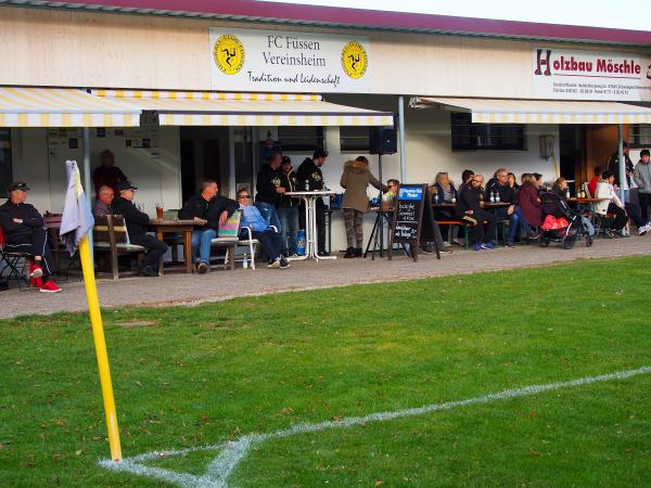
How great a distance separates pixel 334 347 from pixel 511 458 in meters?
3.28

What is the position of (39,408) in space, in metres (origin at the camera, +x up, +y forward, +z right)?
(-1.02, 6.97, -1.78)

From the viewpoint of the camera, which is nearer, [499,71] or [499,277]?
[499,277]

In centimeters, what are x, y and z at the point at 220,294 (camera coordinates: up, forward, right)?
(-56, 1247, -117)

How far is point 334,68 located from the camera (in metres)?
17.2

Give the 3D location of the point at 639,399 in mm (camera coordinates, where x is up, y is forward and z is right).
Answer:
(-956, 6871, 1928)

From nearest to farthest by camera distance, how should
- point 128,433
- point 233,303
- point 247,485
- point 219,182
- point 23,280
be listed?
point 247,485
point 128,433
point 233,303
point 23,280
point 219,182

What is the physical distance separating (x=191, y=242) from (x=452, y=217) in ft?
18.0

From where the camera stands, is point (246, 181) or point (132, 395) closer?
point (132, 395)

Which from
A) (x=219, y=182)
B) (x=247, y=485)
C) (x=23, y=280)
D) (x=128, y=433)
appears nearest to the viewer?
(x=247, y=485)

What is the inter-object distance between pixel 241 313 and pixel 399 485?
5.67 meters

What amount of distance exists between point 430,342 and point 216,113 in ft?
21.2

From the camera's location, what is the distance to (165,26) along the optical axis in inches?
611

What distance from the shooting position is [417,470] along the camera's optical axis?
5.55 meters

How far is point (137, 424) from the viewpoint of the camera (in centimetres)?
661

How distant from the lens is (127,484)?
5441 millimetres

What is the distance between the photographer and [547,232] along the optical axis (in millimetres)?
18172

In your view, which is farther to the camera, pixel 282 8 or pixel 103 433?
pixel 282 8

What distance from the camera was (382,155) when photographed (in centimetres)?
1889

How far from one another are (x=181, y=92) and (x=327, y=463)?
10701 millimetres

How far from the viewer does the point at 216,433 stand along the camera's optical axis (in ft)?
21.0

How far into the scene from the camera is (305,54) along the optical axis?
665 inches

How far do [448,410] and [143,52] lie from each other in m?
9.90
